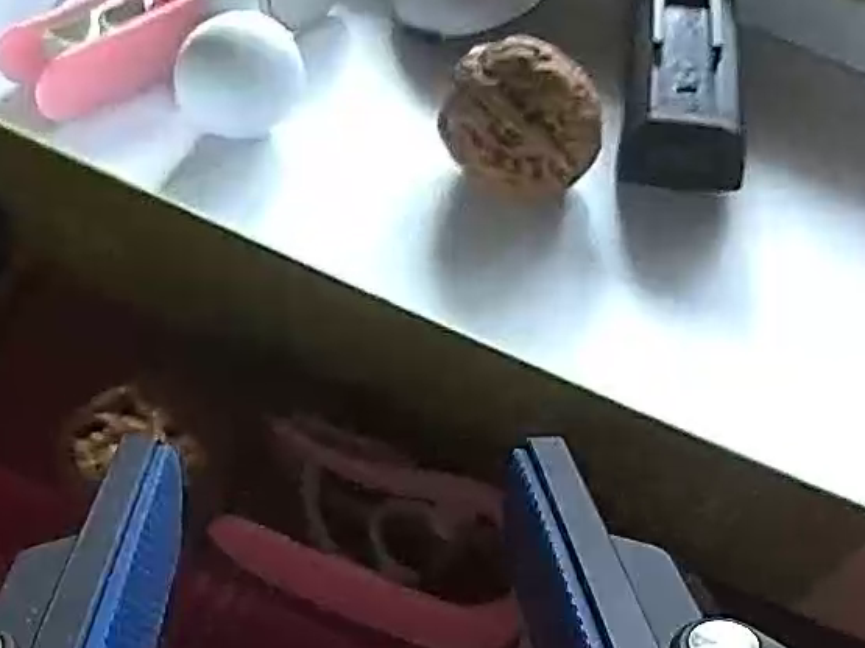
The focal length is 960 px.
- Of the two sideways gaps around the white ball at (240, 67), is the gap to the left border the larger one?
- no
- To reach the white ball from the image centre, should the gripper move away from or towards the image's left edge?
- towards
